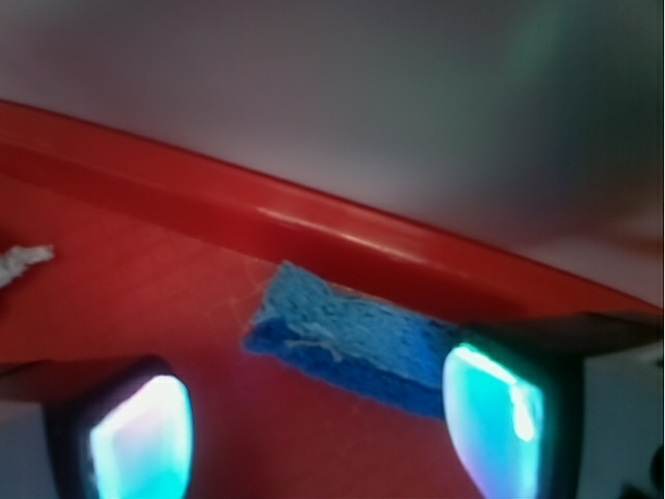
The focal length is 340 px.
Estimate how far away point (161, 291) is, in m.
0.097
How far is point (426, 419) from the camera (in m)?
0.095
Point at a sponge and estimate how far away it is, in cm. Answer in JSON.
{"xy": [375, 348], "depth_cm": 7.4}
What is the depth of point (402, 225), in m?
0.096
